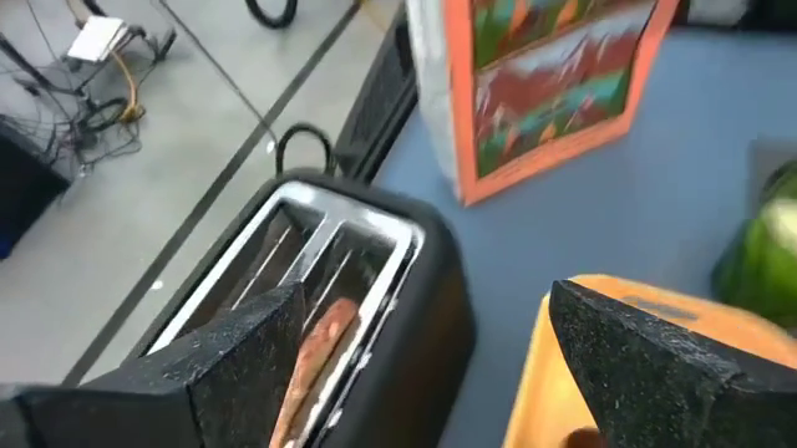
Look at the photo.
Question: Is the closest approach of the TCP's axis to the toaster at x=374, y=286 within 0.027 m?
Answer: no

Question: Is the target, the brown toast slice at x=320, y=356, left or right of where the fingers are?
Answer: left

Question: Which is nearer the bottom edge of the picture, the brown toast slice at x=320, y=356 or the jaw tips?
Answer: the brown toast slice at x=320, y=356

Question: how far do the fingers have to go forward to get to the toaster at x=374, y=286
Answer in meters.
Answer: approx. 0.081 m

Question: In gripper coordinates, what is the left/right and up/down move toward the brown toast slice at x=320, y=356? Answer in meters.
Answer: 0.047 m left, then 0.062 m down

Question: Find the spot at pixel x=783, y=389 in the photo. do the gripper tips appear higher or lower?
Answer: higher

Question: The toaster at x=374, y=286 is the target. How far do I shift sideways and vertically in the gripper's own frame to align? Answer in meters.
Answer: 0.024 m left, then 0.040 m down

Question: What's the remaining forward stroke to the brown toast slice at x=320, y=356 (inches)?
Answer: approx. 2.1 in

